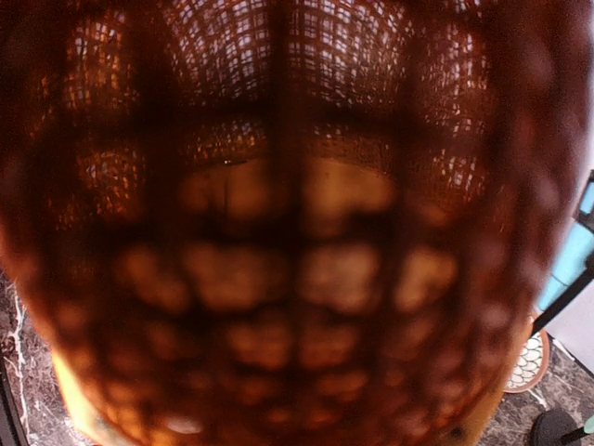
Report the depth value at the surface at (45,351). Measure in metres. 0.312 meters
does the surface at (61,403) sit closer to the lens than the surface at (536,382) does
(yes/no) Yes
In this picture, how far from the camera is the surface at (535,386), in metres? 0.348 meters
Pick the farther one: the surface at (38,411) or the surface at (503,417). The surface at (503,417)
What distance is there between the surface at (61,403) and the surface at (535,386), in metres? 0.667 meters
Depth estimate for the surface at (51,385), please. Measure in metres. 0.284 meters
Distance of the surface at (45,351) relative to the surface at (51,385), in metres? 0.050 meters
